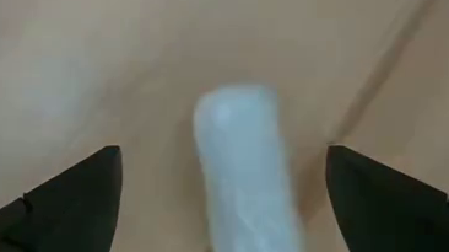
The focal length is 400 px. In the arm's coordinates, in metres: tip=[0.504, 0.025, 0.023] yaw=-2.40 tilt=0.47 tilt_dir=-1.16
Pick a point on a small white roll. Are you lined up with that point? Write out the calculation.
Small white roll: at (254, 220)
Spot straight below the gripper: (216, 162)
Offset right in the image ≈ 0.013 m
Offset up in the image ≈ -0.019 m
Image right, in the arm's axes = (cos(yaw), sin(yaw)) = (cos(-2.40), sin(-2.40)) = (-0.737, -0.675)
Image up, in the arm's axes = (-sin(yaw), cos(yaw)) = (0.675, -0.737)
Move = offset right × image right + offset up × image up = 0.013 × (-0.737, -0.675) + (-0.019) × (0.675, -0.737) = (-0.022, 0.005) m
Target = tip + move = (0.504, 0.025) + (-0.022, 0.005) = (0.482, 0.030) m
Length of the move = √((-0.022)² + 0.005²) = 0.023 m
Lined up (within 0.02 m)? 0.023 ≥ 0.02, so no
